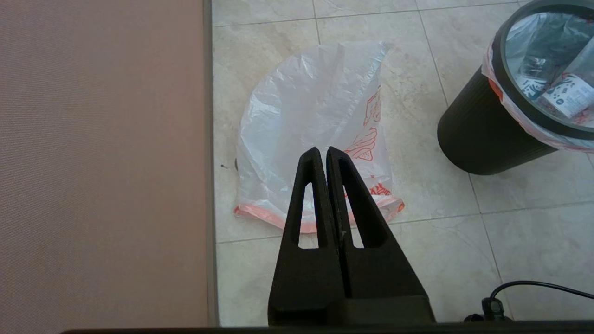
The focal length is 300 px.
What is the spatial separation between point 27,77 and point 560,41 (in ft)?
2.571

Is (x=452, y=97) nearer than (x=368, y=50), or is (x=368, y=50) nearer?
(x=368, y=50)

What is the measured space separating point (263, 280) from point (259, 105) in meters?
0.367

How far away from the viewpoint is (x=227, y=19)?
3.029 feet

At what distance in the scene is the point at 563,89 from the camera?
51.9 cm

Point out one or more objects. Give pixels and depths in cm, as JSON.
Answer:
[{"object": "new bag", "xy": [316, 106], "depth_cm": 54.4}, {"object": "bin", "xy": [482, 134], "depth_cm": 58.2}]

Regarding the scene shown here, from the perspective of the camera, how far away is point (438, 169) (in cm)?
73.8

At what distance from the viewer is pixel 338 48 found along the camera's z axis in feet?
1.569

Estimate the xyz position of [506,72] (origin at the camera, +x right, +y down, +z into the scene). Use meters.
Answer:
(0.330, -0.153, 0.469)

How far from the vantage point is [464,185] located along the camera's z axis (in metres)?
0.722

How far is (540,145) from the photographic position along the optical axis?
52.1 centimetres

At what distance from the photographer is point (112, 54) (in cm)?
33.2

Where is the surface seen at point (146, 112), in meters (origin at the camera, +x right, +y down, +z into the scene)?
(-0.199, -0.076, 0.405)

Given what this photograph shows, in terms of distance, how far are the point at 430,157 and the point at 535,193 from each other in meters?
0.253

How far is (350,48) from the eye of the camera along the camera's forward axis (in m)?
0.461

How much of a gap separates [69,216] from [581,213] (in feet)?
3.157

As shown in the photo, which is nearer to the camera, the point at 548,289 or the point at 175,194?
the point at 175,194

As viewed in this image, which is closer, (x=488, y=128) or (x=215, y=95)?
(x=488, y=128)
